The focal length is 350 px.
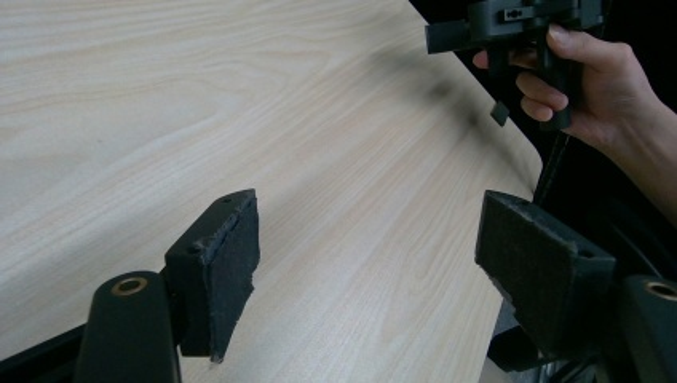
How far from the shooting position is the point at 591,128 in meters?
0.30

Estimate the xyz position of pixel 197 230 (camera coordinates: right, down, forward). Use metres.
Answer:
(-0.031, 0.009, 0.076)

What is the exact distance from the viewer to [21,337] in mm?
117

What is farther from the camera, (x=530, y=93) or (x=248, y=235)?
(x=530, y=93)

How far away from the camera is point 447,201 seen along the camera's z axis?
281mm

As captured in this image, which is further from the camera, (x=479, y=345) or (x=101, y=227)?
(x=479, y=345)

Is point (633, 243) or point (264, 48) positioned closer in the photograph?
point (264, 48)

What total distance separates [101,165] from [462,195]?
0.845 ft

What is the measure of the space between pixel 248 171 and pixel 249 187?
0.01m

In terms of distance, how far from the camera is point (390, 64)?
333mm

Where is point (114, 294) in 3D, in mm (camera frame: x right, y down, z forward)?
(-40, 19, 62)

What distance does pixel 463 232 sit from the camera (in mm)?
275

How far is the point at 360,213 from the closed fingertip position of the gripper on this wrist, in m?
0.11

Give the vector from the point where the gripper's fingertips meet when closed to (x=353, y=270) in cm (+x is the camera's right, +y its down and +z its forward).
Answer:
(-0.1, 4.0, 8.9)

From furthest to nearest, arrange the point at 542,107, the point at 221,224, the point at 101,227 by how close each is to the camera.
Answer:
the point at 542,107 > the point at 101,227 > the point at 221,224

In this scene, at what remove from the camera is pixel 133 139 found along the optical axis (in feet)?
0.55

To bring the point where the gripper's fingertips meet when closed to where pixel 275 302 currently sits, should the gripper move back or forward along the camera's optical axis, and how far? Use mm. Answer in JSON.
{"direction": "forward", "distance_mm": 56}

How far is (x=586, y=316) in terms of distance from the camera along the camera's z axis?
68mm

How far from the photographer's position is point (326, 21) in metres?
0.31

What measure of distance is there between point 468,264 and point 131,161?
23.0 cm

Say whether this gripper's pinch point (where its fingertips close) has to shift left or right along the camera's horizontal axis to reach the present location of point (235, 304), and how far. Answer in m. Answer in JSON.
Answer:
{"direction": "left", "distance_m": 0.035}

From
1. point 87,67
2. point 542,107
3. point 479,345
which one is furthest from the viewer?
point 542,107

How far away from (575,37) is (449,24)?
0.09 metres

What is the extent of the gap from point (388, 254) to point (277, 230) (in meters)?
0.08

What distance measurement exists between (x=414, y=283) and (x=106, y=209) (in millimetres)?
174

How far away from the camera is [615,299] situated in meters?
0.06

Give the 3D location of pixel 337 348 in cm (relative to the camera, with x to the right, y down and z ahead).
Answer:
(0.0, 8.0, 17.4)
